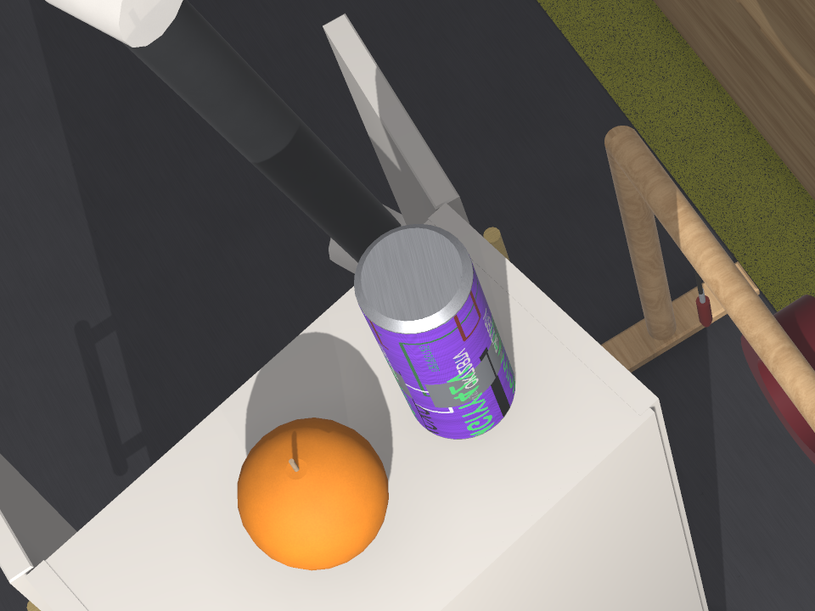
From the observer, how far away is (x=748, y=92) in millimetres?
2805

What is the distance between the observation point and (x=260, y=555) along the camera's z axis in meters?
1.075

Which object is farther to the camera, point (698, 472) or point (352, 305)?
point (698, 472)

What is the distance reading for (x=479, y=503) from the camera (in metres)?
1.065

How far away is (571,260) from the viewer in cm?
179.6

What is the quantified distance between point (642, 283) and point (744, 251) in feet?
3.853

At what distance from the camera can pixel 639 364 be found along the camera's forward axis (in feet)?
5.706

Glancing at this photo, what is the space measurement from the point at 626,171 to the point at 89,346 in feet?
1.884

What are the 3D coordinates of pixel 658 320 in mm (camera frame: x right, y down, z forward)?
(191, 11, 1705)

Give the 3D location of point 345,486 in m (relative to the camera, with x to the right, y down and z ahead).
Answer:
(-0.028, 0.083, 1.017)

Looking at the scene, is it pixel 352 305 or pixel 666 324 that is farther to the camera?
pixel 666 324

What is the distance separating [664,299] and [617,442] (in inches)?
24.58

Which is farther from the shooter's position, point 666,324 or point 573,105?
point 573,105

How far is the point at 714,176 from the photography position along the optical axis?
284.9cm

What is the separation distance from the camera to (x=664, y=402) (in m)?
1.729

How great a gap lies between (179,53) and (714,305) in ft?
2.094

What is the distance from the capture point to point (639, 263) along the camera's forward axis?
1.618m
